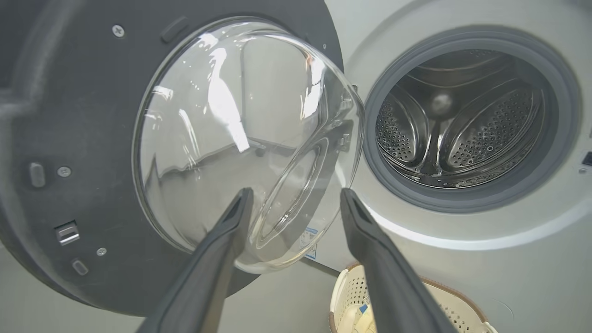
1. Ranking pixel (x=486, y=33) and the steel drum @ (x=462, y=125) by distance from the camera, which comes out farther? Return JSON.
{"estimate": "steel drum @ (x=462, y=125)"}
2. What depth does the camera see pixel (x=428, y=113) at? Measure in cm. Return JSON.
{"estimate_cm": 43}
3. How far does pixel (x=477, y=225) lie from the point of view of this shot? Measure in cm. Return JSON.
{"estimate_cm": 43}
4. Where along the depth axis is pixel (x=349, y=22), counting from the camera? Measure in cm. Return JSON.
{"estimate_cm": 40}
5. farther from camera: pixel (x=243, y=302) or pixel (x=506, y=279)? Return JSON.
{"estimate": "pixel (x=243, y=302)"}
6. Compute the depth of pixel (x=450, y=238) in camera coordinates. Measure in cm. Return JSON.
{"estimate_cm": 47}
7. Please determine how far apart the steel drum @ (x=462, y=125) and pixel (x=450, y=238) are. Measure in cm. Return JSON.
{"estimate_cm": 23}
